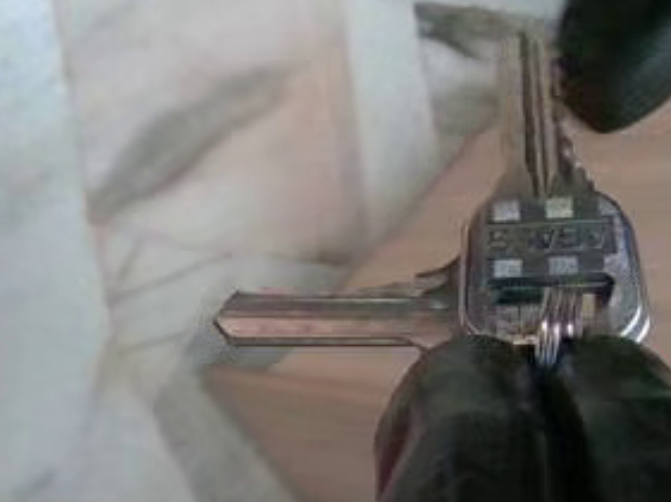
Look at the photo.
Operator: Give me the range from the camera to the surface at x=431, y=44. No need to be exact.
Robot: about 111 cm
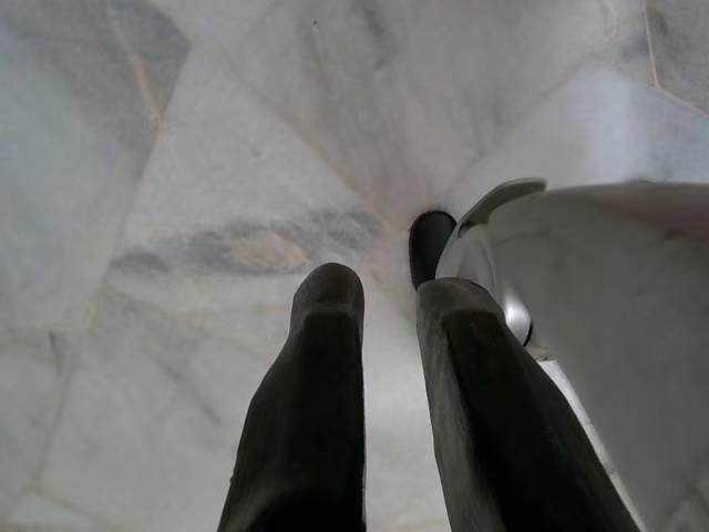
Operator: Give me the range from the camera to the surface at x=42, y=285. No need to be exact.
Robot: about 65 cm
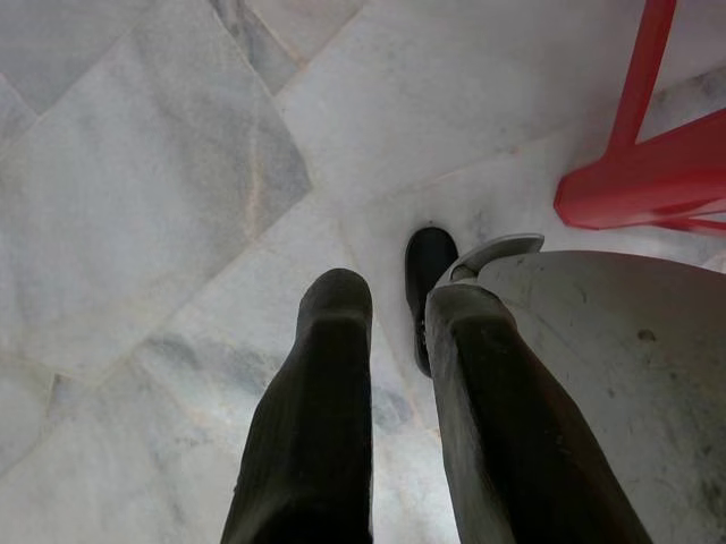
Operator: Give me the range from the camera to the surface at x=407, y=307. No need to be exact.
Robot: about 61 cm
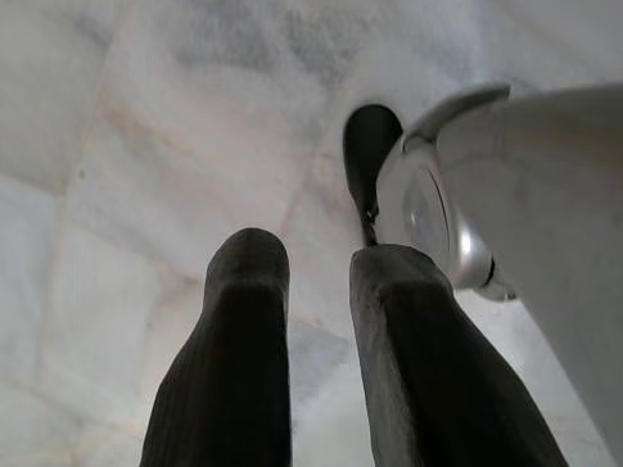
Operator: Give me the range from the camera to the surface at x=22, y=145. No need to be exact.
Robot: about 63 cm
